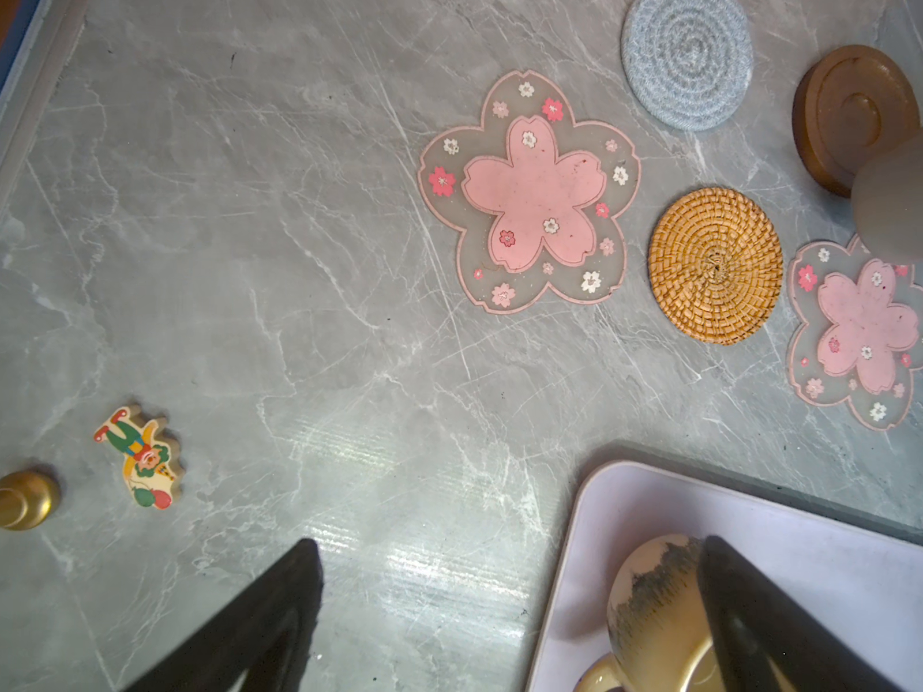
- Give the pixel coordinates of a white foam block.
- White foam block not visible.
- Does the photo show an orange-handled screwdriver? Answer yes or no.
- No.
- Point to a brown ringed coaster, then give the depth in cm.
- <851, 112>, 30cm
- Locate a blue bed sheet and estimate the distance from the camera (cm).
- Not in view.
